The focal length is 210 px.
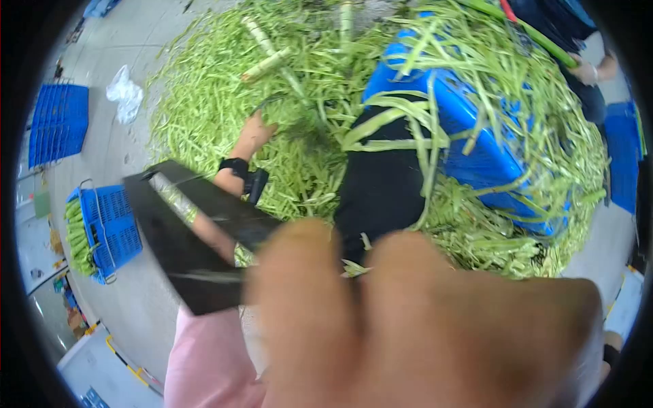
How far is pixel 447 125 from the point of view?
0.29m

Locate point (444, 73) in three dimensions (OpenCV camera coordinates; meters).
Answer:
(0.165, -0.202, 0.233)

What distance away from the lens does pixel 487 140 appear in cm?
26.1

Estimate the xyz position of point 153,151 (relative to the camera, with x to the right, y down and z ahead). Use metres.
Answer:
(-0.817, -0.255, 0.653)

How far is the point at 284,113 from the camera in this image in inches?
23.27

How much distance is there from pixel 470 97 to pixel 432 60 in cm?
8.2

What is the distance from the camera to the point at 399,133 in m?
0.23

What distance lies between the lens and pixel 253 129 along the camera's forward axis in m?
0.37

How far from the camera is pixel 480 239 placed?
0.47 meters

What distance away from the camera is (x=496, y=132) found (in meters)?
0.24

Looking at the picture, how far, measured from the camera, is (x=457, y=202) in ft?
1.66

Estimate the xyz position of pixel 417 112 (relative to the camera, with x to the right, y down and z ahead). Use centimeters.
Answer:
(9.8, -11.4, 21.7)

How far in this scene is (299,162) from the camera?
57.3 centimetres

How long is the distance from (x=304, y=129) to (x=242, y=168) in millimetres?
302
